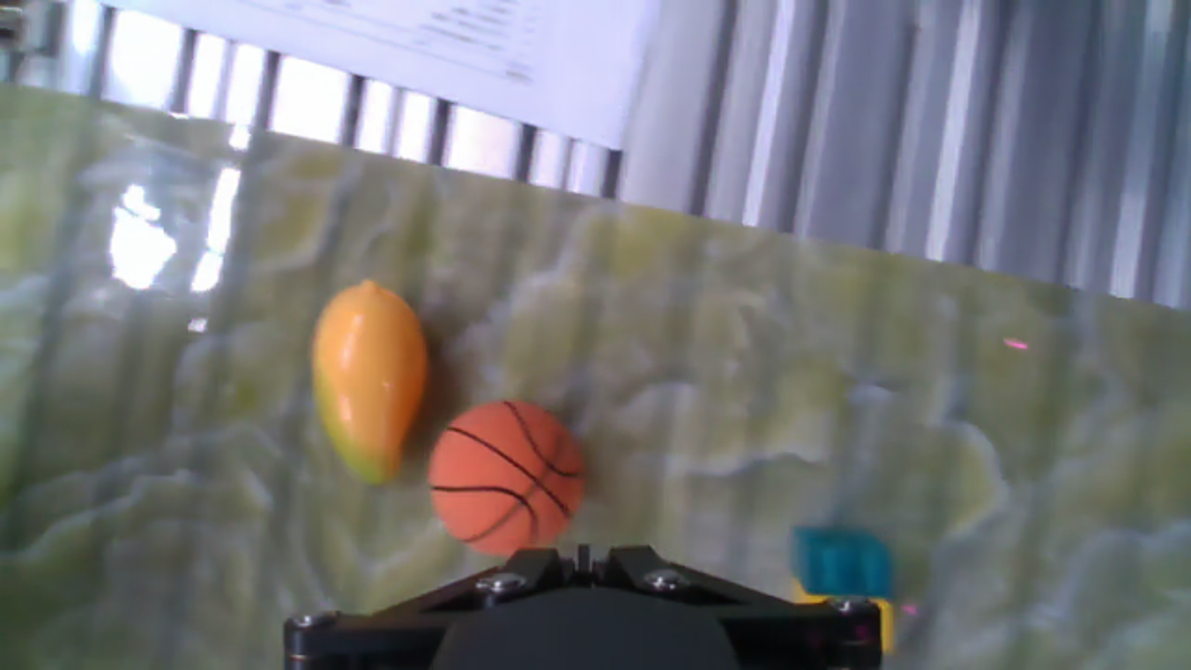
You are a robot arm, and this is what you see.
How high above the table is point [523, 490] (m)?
It's 0.058 m up.
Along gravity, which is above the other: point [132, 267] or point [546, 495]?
It's point [546, 495].
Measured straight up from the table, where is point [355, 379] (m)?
Its height is 0.032 m.
